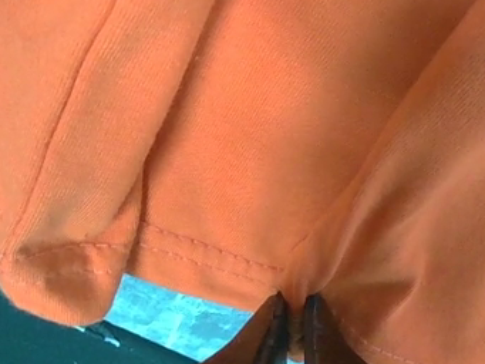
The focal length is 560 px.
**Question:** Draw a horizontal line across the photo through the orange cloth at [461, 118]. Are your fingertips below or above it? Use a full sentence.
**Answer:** In the photo, the fingertips are below the orange cloth at [461, 118].

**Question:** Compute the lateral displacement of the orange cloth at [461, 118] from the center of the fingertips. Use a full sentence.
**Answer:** The lateral offset of the orange cloth at [461, 118] from the gripper fingertips is 0.032 meters right.

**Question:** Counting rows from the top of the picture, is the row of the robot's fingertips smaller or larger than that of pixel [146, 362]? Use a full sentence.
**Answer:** The row number is smaller for the robot's fingertips.

